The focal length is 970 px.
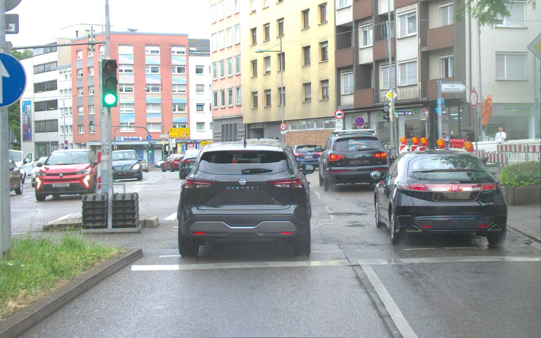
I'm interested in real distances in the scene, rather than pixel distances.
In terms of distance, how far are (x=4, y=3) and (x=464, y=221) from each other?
7138mm

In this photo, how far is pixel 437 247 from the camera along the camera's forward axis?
14.4 meters

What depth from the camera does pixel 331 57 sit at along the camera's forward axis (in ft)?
233

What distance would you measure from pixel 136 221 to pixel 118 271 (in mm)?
5527

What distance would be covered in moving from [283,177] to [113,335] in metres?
4.95

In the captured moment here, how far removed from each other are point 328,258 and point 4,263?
15.8 feet

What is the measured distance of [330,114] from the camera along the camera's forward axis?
231 feet

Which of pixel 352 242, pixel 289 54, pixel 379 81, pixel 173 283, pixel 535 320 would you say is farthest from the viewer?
pixel 289 54

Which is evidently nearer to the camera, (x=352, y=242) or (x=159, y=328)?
(x=159, y=328)

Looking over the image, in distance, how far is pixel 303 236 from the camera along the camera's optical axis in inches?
488

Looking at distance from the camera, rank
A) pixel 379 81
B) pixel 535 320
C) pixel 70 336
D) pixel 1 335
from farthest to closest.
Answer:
pixel 379 81, pixel 535 320, pixel 70 336, pixel 1 335

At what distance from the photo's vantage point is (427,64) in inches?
2233

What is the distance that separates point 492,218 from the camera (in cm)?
1405

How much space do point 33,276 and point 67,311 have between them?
0.81 m

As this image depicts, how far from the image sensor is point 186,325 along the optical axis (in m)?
8.30

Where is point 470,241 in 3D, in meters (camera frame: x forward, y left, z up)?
(14.06, -2.94, -1.10)

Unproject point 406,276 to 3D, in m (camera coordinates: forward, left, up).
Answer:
(11.42, -1.62, -1.31)

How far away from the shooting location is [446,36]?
54673 mm

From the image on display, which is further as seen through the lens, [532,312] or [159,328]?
[532,312]

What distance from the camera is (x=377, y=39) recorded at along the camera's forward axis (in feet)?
210

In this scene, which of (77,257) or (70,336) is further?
(77,257)

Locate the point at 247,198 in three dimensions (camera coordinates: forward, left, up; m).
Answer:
(12.43, 0.27, -0.42)

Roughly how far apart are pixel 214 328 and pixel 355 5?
195 feet
